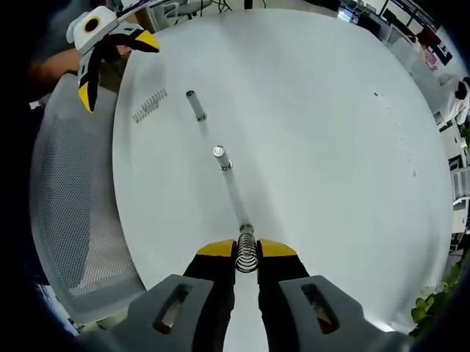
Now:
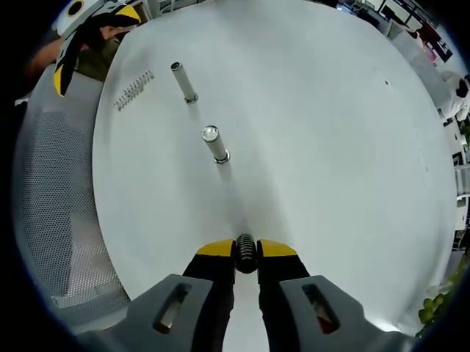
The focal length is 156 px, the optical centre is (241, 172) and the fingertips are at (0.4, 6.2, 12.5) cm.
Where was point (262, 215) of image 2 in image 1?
[262, 216]
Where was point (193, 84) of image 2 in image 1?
[203, 105]
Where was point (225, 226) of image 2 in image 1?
[230, 225]
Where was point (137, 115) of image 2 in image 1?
[155, 129]
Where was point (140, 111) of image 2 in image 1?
[157, 125]
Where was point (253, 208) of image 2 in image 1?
[254, 210]
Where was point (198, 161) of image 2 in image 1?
[206, 170]
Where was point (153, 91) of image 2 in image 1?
[167, 107]
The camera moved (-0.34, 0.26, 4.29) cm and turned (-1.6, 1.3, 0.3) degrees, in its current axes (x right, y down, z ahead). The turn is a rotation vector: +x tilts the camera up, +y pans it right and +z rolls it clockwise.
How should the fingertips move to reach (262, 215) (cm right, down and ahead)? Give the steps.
Match in image 1: (262, 216)
Lens distortion: small
Corrected for the turn = (262, 216) rotated by (1.6, -1.3, -0.3) degrees = (258, 211)
Shift in x = 258 − 262 = -4 px, too small to triangulate
Depth by eye ≈ 14.1 cm
Right of the camera ≈ 2.0 cm
Down from the camera ≈ 4.0 cm
Offset = (right, down, depth) − fingertips = (2.0, 4.0, 14.1) − (0.4, 6.2, 12.5) = (1.6, -2.2, 1.6) cm
Between the fingers? no
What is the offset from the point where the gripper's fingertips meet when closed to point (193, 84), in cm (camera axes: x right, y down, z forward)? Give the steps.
Match in image 1: (203, 105)
Lens distortion: too large to triangulate
Depth by eye ≈ 17.2 cm
Right of the camera ≈ -6.2 cm
Down from the camera ≈ -11.4 cm
Offset = (right, down, depth) − fingertips = (-6.2, -11.4, 17.2) − (0.4, 6.2, 12.5) = (-6.6, -17.6, 4.7) cm
Between the fingers? no
